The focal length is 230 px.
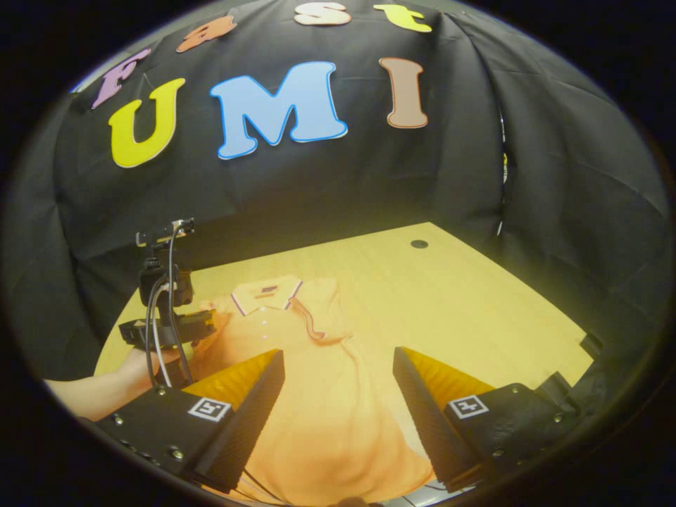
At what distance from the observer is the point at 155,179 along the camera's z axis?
0.462 metres

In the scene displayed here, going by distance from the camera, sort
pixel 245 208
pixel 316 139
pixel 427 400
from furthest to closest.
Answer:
pixel 245 208, pixel 316 139, pixel 427 400

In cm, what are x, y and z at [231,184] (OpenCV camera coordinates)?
(-28.6, -21.4, 53.5)

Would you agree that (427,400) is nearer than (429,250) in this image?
Yes

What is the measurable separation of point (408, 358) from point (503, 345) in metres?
0.311

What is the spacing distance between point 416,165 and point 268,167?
44.3 centimetres

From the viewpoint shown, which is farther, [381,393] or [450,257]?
[450,257]

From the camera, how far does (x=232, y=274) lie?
0.585 m

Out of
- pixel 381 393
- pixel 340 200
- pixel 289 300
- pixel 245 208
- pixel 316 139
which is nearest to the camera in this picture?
pixel 381 393

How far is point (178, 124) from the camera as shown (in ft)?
1.329

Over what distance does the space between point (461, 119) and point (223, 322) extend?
93.2cm

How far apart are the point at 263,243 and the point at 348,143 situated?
0.408m

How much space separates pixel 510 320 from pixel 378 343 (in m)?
0.270

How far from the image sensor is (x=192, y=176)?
49.5 centimetres

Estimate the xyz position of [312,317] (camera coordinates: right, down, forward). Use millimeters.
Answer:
(-48, 136, 407)

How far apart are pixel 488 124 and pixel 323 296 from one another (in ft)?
2.681

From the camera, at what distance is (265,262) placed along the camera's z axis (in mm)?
634

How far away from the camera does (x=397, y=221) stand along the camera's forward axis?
0.737 m

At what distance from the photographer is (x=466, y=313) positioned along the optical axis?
1.219 ft

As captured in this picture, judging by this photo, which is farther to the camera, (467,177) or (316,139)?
(467,177)

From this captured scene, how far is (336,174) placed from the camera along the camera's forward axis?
1.946ft

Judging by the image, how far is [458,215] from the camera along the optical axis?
0.717m

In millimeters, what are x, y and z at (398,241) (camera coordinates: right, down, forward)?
(184, -40, 664)
